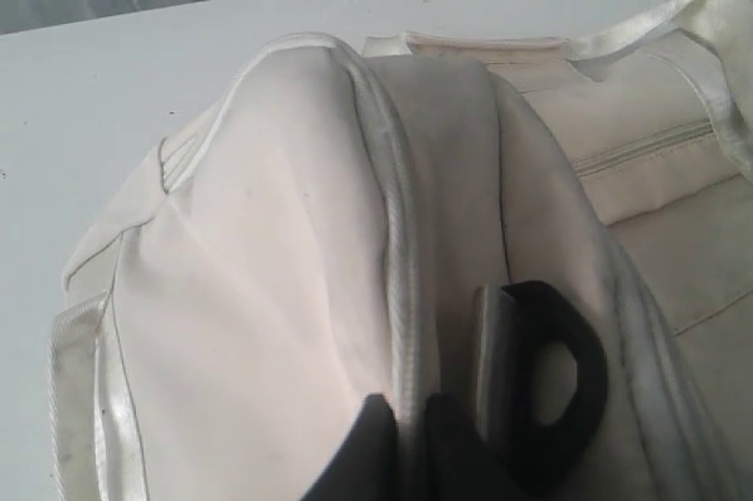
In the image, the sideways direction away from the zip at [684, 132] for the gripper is left.
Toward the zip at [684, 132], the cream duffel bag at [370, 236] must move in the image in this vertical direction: up.
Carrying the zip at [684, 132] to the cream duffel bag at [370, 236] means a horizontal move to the left in the frame.
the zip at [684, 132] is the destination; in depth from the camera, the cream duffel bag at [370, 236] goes farther
